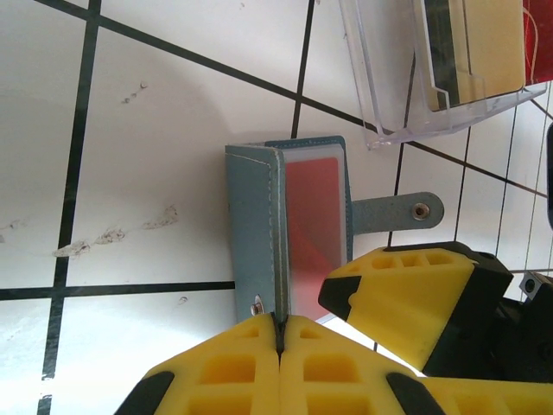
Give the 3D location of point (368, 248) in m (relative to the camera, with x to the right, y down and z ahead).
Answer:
(0.063, 0.026, 0.230)

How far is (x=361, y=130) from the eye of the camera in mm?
215

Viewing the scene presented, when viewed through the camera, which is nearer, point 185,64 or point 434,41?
point 185,64

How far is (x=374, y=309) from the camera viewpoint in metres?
0.149

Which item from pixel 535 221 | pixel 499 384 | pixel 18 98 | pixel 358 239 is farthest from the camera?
pixel 535 221

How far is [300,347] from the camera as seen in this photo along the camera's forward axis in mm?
72

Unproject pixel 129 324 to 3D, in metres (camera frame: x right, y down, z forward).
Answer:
(-0.060, 0.047, 0.139)

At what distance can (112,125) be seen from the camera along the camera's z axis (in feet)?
0.424

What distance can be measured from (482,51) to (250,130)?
152mm

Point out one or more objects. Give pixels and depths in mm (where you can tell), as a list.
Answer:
- teal card holder (255, 225): 124 mm
- clear tray (389, 112)

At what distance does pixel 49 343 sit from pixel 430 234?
0.262 meters

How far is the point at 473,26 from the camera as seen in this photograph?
0.199m

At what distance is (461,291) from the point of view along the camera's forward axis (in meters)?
0.139

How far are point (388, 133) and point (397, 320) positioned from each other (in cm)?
12.9

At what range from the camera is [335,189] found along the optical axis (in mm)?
166

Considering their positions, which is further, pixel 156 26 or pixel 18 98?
pixel 156 26

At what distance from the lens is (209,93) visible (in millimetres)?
152

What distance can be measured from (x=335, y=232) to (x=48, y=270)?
123 millimetres
